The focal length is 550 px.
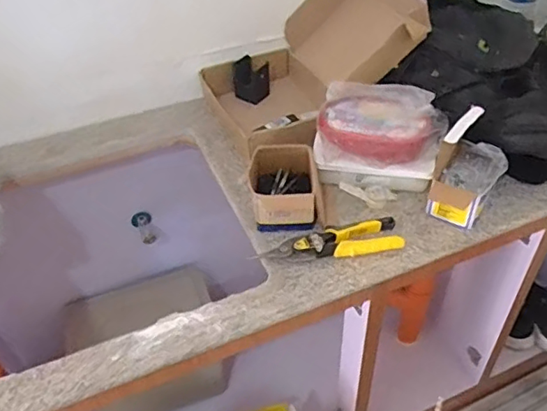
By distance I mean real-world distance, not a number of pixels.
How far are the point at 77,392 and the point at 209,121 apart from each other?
0.57 metres

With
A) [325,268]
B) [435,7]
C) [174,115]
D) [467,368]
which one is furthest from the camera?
[467,368]

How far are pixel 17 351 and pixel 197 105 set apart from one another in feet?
2.36

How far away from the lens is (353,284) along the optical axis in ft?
2.69

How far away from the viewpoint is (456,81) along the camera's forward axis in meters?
0.95

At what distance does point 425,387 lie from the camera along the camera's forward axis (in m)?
1.51

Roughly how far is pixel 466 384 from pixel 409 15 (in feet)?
3.24

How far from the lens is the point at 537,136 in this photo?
2.790ft

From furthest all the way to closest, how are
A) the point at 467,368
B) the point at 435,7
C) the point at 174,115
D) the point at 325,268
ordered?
the point at 467,368 → the point at 174,115 → the point at 435,7 → the point at 325,268

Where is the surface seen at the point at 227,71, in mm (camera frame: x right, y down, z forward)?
(-93, -274, 1132)

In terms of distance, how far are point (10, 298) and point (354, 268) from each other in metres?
0.80

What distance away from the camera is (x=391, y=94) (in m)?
0.91

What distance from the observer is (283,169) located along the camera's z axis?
0.95 metres

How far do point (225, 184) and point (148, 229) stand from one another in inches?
15.28

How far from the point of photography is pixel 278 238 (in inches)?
35.01

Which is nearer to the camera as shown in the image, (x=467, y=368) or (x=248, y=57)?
(x=248, y=57)

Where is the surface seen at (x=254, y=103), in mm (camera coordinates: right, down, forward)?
(-40, -212, 1149)

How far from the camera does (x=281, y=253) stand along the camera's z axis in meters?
0.83

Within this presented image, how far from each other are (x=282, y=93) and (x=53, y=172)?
487mm

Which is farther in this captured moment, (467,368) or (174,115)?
(467,368)

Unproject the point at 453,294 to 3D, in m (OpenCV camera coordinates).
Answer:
(0.470, 0.233, 1.419)

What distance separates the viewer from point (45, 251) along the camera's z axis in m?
1.19

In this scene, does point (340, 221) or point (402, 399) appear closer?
point (340, 221)
